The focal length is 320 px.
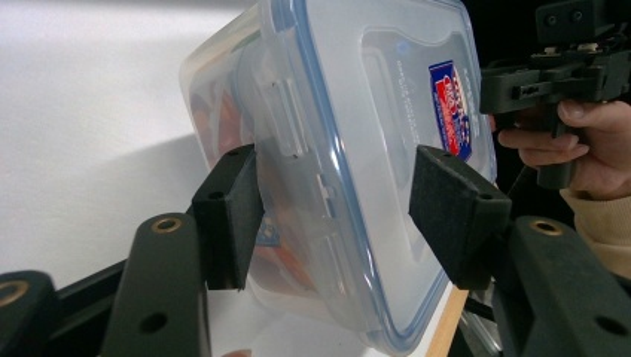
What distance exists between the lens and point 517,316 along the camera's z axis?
65 mm

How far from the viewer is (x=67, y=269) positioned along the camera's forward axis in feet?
0.353

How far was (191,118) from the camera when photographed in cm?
15.2

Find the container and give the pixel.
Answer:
[357,112]

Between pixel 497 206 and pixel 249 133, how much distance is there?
7.6 cm

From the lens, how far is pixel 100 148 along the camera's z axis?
0.437 ft

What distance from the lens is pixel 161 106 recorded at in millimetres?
161

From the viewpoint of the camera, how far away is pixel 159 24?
18.6 centimetres

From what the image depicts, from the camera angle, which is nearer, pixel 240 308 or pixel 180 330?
pixel 180 330

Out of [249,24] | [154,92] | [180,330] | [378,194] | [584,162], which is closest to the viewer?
[180,330]

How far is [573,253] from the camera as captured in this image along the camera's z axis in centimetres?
6.0

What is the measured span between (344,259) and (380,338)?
3.0 centimetres

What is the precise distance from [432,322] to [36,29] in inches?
10.29

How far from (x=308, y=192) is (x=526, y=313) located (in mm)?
59

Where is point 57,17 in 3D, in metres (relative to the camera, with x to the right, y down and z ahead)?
(-0.120, -0.075, 0.149)

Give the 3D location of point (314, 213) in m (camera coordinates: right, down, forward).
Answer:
(0.000, 0.010, 0.097)

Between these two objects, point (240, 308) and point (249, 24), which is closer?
point (249, 24)

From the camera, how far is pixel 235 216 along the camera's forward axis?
80mm
